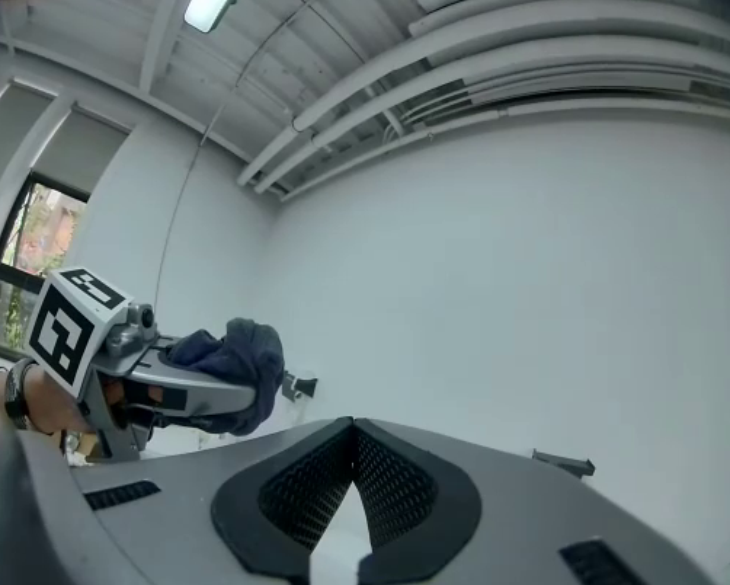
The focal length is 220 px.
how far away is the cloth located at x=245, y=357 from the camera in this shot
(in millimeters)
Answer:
154 millimeters or so.
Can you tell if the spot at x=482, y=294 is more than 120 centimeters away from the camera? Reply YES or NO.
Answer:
NO.
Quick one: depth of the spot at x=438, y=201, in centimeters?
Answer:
It's 96.1 centimeters away.
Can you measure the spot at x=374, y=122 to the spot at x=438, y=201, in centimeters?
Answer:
Looks like 99.8 centimeters.
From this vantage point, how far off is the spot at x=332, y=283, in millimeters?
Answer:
Depth: 1196 millimeters.
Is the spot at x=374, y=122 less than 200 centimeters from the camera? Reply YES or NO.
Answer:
YES.
